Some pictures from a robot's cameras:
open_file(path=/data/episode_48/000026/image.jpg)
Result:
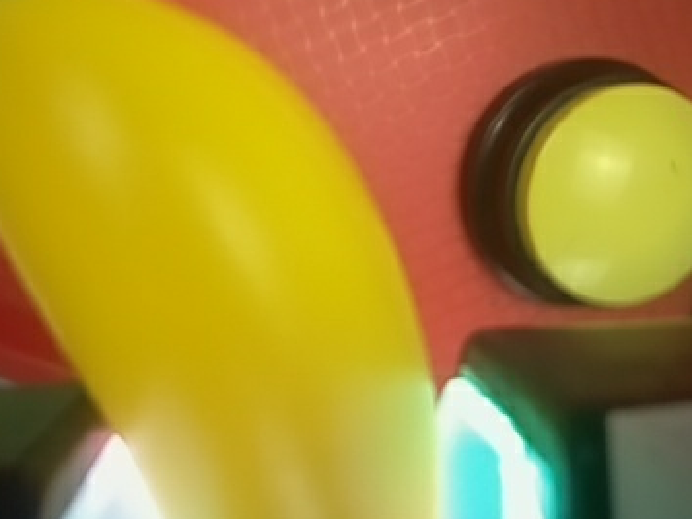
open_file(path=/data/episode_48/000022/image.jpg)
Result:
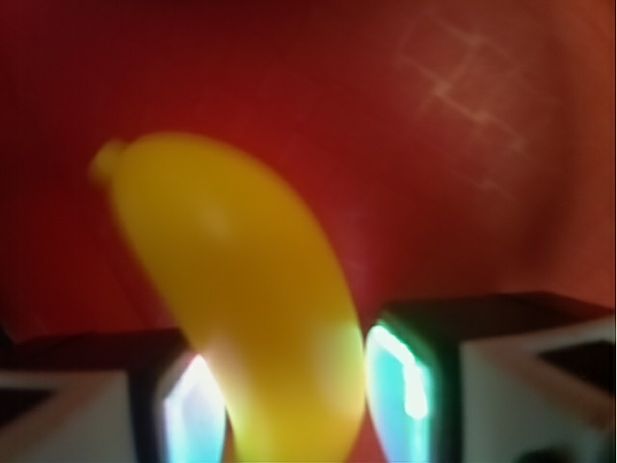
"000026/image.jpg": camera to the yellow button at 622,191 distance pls It's about 19.3 cm away.
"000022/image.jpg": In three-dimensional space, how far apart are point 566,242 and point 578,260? Looks like 0.5 cm.
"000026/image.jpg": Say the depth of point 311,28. About 19.8 cm from the camera.
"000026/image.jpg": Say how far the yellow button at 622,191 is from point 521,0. I get 7.2 cm.
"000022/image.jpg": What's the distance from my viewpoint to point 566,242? Maybe 6.5 cm.
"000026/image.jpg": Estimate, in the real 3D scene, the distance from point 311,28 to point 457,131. Approximately 6.0 cm.
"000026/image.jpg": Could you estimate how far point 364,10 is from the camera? Looks like 20.0 cm.
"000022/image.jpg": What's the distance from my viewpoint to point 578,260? The camera is 6.4 cm from point 578,260.
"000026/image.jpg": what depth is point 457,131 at Roughly 21.7 cm.
